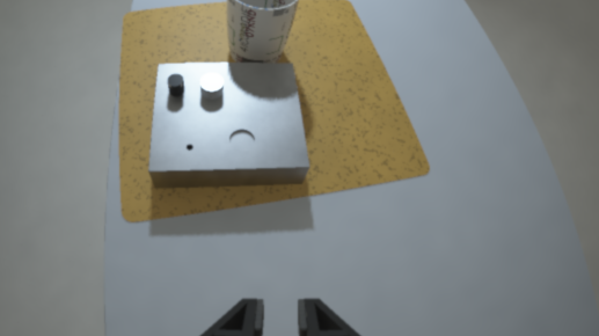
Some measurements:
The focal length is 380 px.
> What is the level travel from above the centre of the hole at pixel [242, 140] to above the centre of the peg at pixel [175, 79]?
0.11 m
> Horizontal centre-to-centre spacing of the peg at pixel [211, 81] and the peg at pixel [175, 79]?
0.04 m
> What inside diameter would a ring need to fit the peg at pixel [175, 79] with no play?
0.02 m
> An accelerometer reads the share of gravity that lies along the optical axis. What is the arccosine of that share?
29°
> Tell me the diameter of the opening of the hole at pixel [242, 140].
0.03 m
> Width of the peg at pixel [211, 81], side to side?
0.03 m
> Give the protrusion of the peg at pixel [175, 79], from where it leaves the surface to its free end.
0.02 m
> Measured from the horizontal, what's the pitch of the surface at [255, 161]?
0°
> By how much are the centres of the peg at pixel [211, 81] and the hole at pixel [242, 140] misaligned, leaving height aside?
0.08 m
